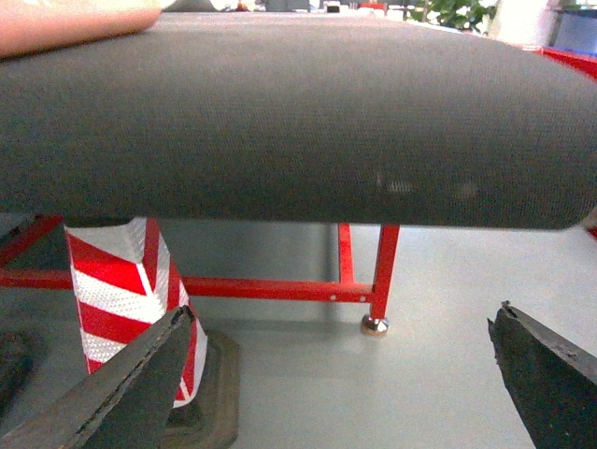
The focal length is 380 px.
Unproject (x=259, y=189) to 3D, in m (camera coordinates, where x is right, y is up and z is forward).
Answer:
(-0.021, 0.019, 0.200)

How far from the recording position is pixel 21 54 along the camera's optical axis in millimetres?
249

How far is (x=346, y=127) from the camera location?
0.639ft

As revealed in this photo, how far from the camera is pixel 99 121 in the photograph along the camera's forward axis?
20.3 cm

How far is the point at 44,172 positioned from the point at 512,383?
0.235m

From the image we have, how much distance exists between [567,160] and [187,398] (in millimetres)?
783

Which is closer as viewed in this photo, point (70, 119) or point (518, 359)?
point (518, 359)

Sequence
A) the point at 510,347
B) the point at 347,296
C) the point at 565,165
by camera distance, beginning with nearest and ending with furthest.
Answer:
the point at 510,347 → the point at 565,165 → the point at 347,296

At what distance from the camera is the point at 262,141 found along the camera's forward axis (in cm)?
19.5

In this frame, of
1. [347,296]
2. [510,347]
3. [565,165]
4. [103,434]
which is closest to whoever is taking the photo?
[103,434]

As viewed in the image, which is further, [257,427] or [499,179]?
[257,427]

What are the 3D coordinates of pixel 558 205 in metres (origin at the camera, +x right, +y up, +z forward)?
(0.139, 0.010, 0.196)

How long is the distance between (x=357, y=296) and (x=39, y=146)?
929mm

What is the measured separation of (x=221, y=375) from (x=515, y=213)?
88.5cm

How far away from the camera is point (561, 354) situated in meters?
0.076

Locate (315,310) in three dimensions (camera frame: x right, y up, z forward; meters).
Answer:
(0.054, -0.278, 1.210)

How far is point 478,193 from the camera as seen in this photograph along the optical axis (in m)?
0.198

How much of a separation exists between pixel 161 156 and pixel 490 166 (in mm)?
173

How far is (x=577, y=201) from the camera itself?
0.194m

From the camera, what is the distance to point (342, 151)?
19.4 centimetres

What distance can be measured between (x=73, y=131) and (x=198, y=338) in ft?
2.454

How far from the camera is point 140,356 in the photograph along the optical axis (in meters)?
0.080

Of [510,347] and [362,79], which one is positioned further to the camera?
[362,79]
